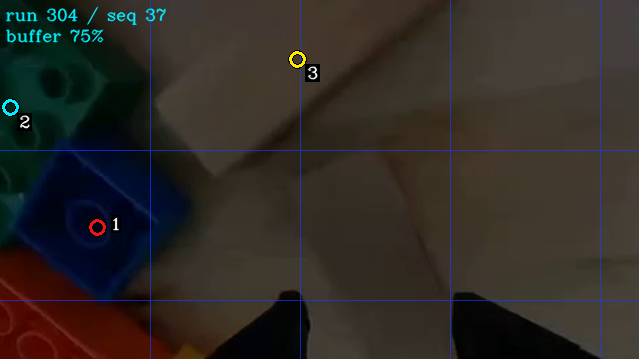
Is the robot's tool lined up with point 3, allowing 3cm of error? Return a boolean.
false
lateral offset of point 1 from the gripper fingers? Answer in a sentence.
The left/right gap between the gripper fingers and point 1 measures 7.5cm left.
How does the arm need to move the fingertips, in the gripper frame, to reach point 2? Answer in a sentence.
From the current fingertip position, point 2 is reached by moving 9.2cm left, 4.6cm up and 1.8cm forward.
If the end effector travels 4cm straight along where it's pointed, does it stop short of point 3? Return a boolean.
false
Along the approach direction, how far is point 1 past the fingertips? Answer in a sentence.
The axial distance from the jaws to point 1 is 1.7cm.
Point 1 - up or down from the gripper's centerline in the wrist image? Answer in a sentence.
To line up on point 1, the camera view shows the gripper should go up.
